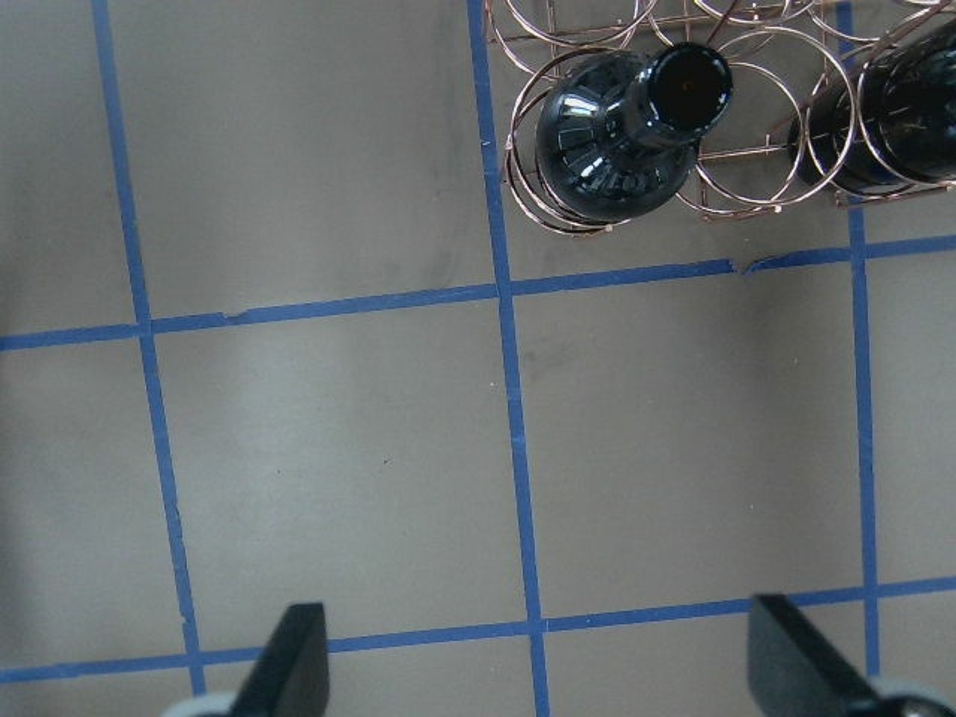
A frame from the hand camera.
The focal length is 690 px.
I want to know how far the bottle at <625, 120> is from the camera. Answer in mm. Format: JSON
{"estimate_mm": 249}

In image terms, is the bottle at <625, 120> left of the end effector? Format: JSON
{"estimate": false}

